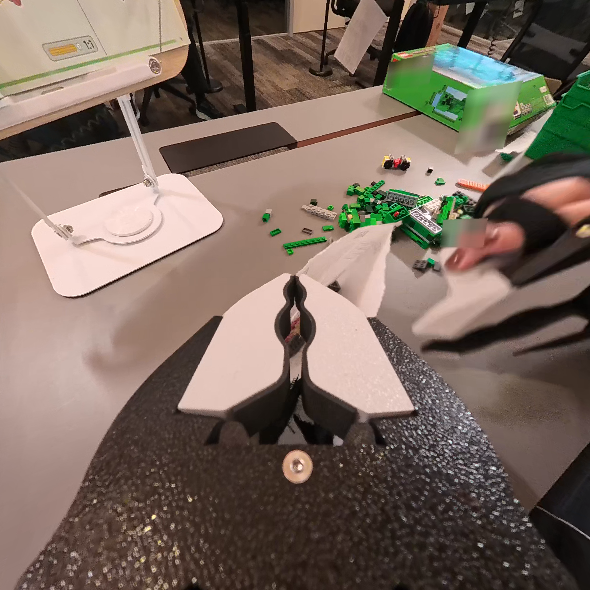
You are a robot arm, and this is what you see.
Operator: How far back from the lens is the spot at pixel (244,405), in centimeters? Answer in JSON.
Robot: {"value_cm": 6.5}
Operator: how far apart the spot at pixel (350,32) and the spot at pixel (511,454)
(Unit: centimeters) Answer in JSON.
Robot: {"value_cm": 307.9}
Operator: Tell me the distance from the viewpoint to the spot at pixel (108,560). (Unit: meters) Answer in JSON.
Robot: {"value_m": 0.039}
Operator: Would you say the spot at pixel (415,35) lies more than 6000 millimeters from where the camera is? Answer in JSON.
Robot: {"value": false}
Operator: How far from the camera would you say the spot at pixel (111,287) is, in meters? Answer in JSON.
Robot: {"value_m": 0.307}
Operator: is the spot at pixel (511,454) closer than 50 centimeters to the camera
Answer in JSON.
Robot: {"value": true}
